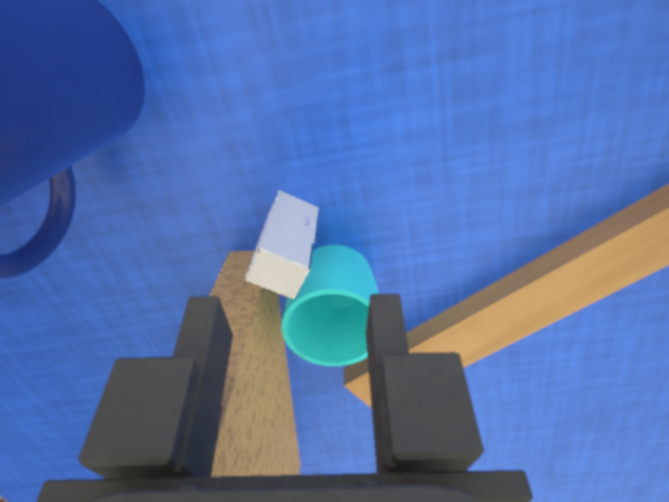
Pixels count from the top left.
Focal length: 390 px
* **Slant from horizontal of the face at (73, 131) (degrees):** 90 deg
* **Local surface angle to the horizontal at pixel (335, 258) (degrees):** 84 deg
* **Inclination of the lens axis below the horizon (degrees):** 58 deg
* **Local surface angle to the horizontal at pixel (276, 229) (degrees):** 90 deg
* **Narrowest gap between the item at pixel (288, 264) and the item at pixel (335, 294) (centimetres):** 0.8 centimeters
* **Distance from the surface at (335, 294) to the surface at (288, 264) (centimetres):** 7.8 centimeters
